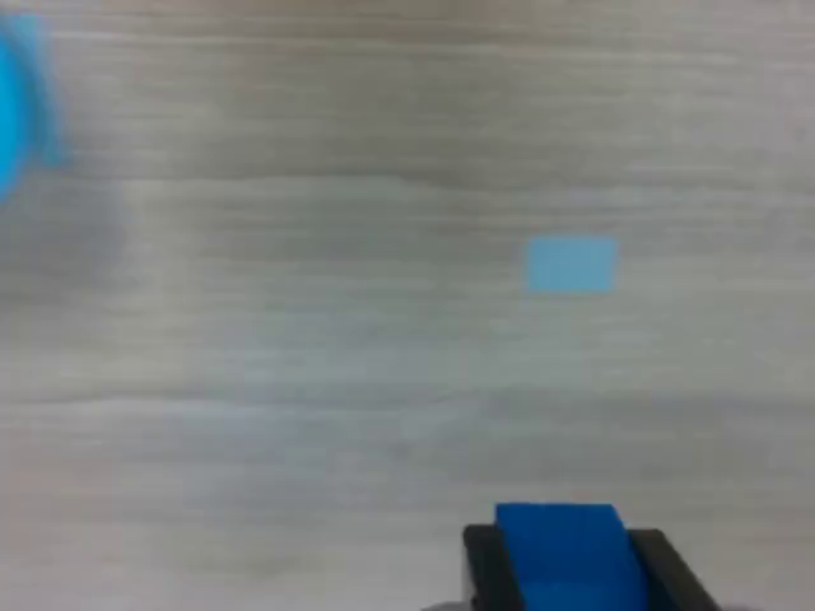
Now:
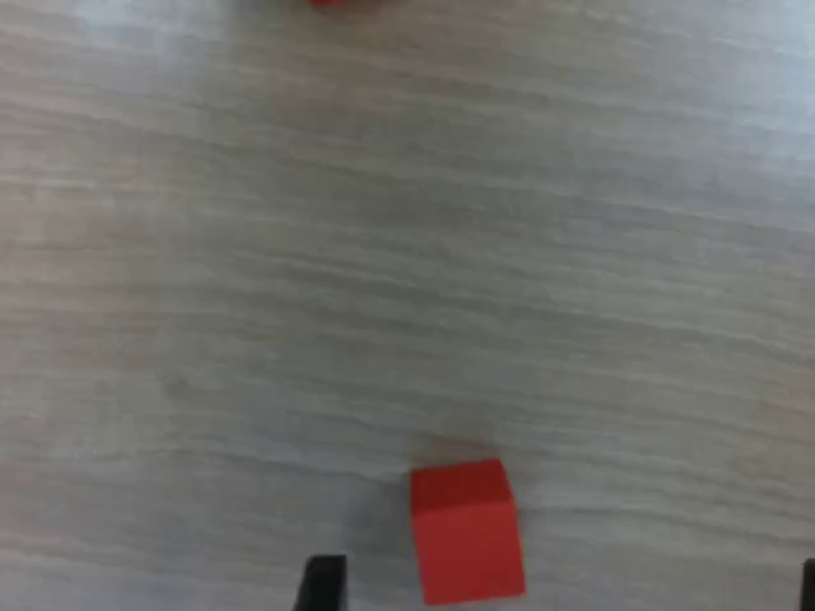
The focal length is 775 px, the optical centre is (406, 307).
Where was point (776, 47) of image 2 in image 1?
out of view
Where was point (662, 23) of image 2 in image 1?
out of view
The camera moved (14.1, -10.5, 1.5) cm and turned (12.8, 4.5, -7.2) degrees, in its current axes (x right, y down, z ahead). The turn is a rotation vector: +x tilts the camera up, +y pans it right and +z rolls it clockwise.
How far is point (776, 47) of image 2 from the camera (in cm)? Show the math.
Same point in image 1: out of view, so can't triangulate
Estimated depth: about 19.2 cm
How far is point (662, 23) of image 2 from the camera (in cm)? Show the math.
Same point in image 1: out of view, so can't triangulate
Estimated depth: about 19.0 cm
